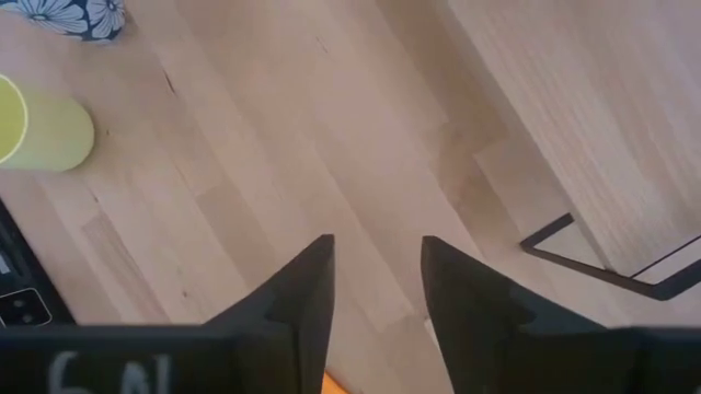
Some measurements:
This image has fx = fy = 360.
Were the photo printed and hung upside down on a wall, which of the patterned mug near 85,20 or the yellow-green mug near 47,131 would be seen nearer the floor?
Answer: The patterned mug.
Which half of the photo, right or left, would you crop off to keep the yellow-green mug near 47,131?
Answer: Right.
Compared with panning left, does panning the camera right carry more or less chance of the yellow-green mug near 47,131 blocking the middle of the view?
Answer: Less.
